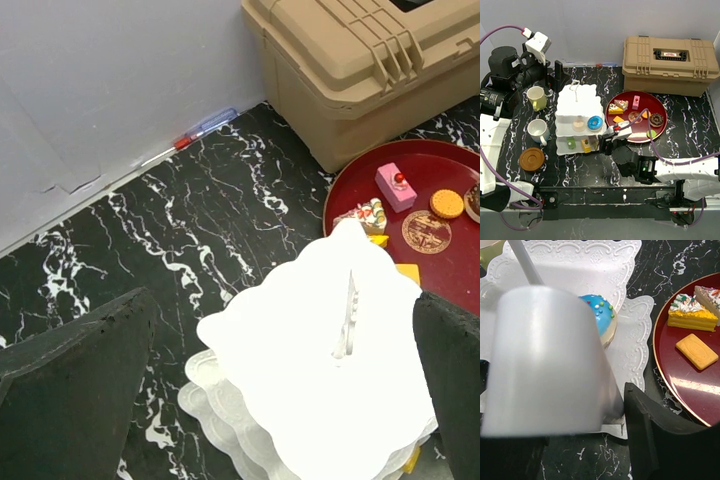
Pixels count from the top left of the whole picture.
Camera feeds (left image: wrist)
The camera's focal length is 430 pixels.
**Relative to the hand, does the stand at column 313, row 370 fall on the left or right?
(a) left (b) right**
b

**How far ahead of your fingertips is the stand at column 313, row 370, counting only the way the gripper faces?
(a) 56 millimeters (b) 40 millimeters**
b

